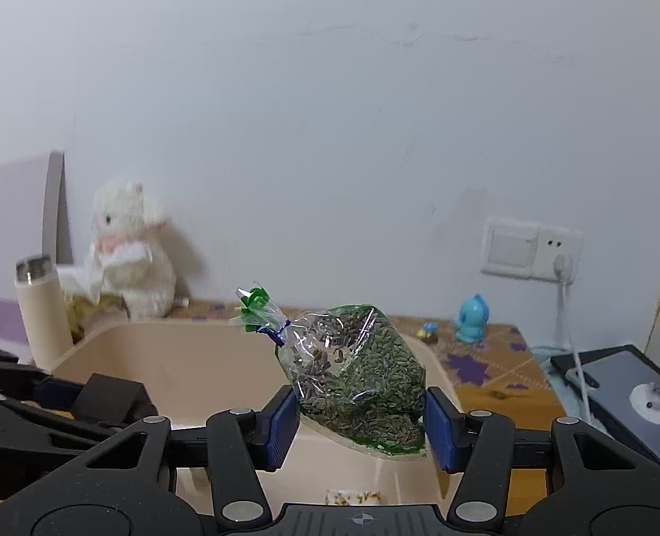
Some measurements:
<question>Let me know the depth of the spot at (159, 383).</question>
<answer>35.4 cm.</answer>
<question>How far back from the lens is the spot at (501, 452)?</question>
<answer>7.2 cm.</answer>
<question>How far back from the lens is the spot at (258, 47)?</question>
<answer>55.3 cm.</answer>
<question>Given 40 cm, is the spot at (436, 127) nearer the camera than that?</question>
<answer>No.</answer>
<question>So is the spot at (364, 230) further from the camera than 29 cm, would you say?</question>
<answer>Yes.</answer>
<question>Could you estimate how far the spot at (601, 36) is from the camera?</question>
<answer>45.9 cm.</answer>
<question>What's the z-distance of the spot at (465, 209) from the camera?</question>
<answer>59.1 cm.</answer>
